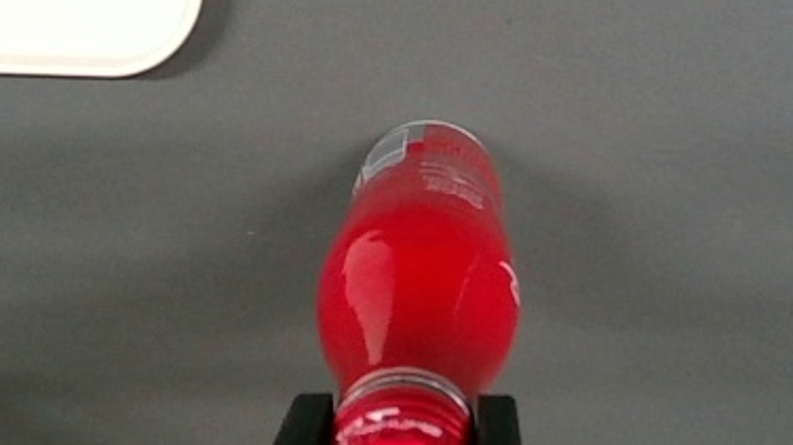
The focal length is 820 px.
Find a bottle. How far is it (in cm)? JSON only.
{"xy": [418, 289], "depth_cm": 17.7}
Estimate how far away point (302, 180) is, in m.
0.30
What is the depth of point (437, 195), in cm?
21.2
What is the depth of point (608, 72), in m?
0.30
